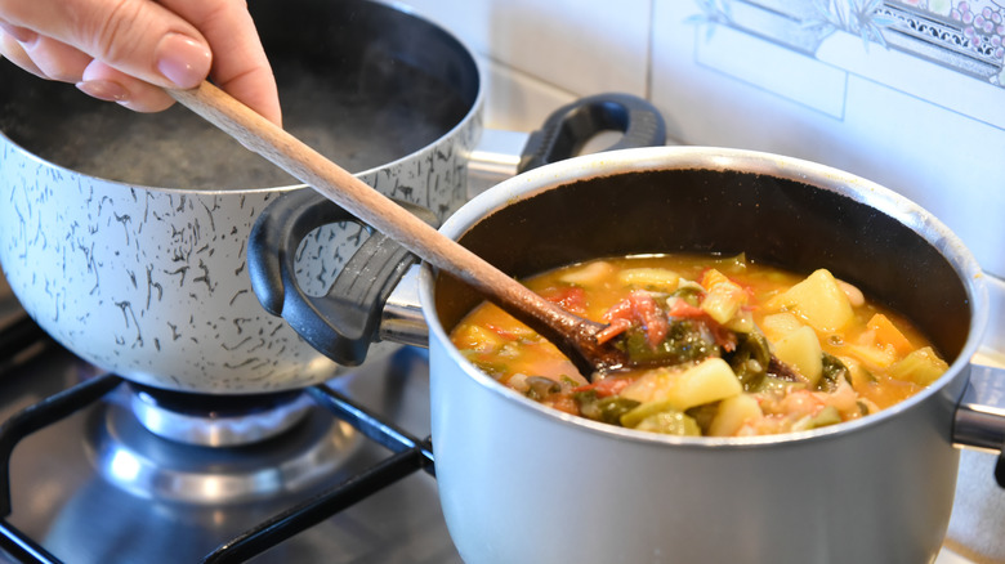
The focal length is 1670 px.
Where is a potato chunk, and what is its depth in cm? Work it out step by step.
Position in the image: (686, 385)
Opposite edges: (621, 393), (738, 380)
Size in the image = √((738 − 621)² + (393 − 380)²) = 118 px
Physical size ≈ 3.9 cm
Distance = focal length × physical size ÷ size in the image = 1670 × 3.9 ÷ 118 = 55.2 cm
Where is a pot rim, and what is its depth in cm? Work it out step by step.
Position in the image: (720, 162)
Opposite edges: (423, 267), (983, 286)
Size in the image = √((983 − 423)² + (286 − 267)²) = 560 px
Physical size ≈ 21.0 cm
Distance = focal length × physical size ÷ size in the image = 1670 × 21.0 ÷ 560 = 62.6 cm
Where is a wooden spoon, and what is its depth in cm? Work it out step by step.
Position in the image: (405, 229)
Opposite edges: (169, 90), (625, 365)
Size in the image = √((625 − 169)² + (365 − 90)²) = 533 px
Physical size ≈ 18.7 cm
Distance = focal length × physical size ÷ size in the image = 1670 × 18.7 ÷ 533 = 58.6 cm
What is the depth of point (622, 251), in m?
0.696
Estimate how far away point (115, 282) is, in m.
0.677
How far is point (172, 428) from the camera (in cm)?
74.6
